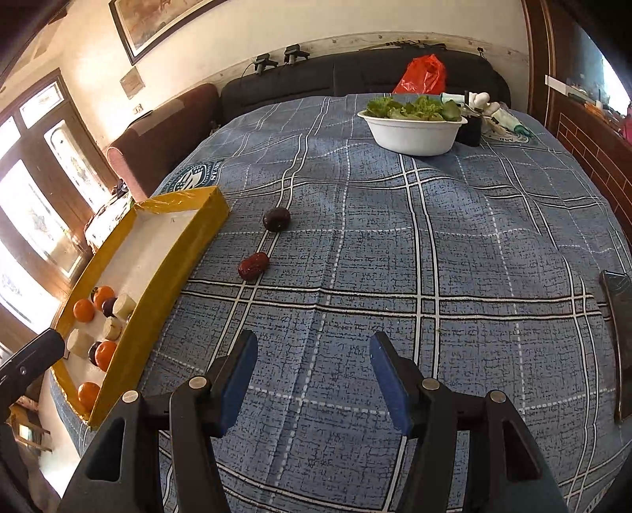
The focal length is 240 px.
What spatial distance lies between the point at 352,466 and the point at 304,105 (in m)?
0.702

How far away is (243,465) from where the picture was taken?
0.403 ft

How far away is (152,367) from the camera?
0.613 feet

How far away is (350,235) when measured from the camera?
0.229 m

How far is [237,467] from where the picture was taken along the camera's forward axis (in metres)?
0.122

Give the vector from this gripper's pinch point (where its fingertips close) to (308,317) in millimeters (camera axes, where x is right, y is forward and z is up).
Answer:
(-4, 56, 2)

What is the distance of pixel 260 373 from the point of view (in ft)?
0.546

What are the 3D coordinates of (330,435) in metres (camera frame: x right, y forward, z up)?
(0.011, 0.129, -0.103)

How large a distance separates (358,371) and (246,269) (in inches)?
5.12

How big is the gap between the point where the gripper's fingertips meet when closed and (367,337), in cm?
5.3

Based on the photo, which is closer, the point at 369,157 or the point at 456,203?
the point at 456,203

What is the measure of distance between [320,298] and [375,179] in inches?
6.63

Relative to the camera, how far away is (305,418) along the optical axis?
13.9 cm

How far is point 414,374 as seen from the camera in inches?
3.11

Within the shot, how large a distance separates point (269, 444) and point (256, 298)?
0.401 feet

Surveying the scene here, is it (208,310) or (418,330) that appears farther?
(208,310)

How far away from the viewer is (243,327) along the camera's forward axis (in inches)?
7.64

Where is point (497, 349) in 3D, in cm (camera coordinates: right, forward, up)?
(13.2, 13.0, -5.5)

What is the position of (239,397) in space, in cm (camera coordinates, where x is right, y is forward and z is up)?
(-2.7, 8.1, -4.7)

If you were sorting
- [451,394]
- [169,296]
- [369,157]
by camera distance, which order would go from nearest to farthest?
[451,394]
[169,296]
[369,157]

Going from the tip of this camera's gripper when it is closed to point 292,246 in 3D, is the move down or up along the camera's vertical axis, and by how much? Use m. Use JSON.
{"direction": "up", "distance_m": 0.063}

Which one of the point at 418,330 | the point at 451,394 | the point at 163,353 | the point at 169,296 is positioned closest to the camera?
the point at 451,394

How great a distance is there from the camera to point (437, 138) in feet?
0.751

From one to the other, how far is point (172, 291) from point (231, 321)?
8.0 cm

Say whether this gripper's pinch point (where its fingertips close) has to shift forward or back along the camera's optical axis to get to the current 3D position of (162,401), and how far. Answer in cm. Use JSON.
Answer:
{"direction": "back", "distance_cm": 6.6}

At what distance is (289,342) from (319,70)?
4.926 ft

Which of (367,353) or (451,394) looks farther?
(367,353)
